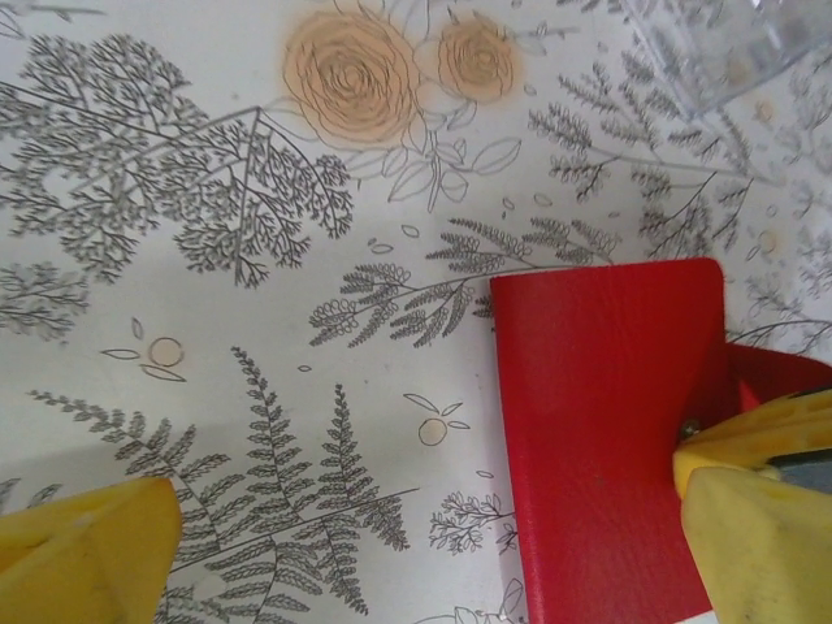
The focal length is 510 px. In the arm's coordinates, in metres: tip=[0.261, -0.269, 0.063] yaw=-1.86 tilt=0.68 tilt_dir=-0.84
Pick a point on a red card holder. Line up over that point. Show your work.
Red card holder: at (605, 430)
Going straight down, the gripper lands at: (361, 458)
Gap right in the image ≈ 0.071 m
Gap up in the image ≈ 0.004 m
Image right, in the arm's axes = (cos(yaw), sin(yaw)) = (cos(-1.86), sin(-1.86)) = (-0.285, -0.958)
Image up, in the arm's axes = (-sin(yaw), cos(yaw)) = (0.958, -0.285)
Move = gap right · image right + gap up · image up = 0.071 · (-0.285, -0.958) + 0.004 · (0.958, -0.285) = (-0.016, -0.069) m
New position = tip + move = (0.261, -0.269) + (-0.016, -0.069) = (0.245, -0.338) m
Distance to move = √((-0.016)² + (-0.069)²) = 0.071 m
Lined up before moving (within 0.02 m)? 0.071 ≥ 0.02, so no
